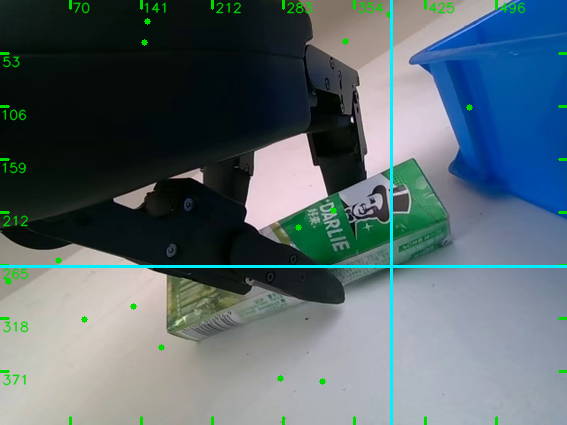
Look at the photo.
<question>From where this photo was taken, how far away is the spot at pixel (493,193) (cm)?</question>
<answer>about 16.4 cm</answer>
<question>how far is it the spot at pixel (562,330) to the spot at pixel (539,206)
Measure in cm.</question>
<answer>about 6.0 cm</answer>
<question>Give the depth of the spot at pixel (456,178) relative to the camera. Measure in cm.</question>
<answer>about 18.2 cm</answer>
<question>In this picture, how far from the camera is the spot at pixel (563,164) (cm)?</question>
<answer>about 12.2 cm</answer>
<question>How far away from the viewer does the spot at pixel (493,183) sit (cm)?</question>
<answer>about 16.3 cm</answer>
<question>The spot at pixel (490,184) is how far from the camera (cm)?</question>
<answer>about 16.4 cm</answer>
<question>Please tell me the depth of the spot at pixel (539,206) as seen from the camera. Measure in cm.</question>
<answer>about 14.6 cm</answer>
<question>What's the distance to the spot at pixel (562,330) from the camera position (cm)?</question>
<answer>about 10.6 cm</answer>
